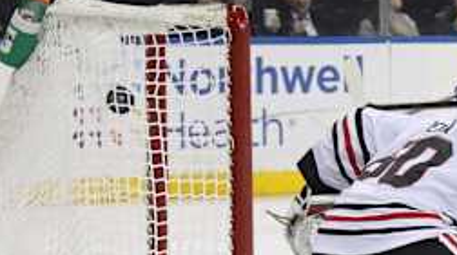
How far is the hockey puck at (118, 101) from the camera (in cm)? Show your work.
Endpoints: (120, 84), (120, 115)
Physical size ~ 5.5 cm
Size in pixels = 115 - 84 = 31 px
Focal length ~ 3260 px
Distance from the camera = focal length * physical size / size in pixels = 3260 * 5.5 / 31 = 578.4 cm
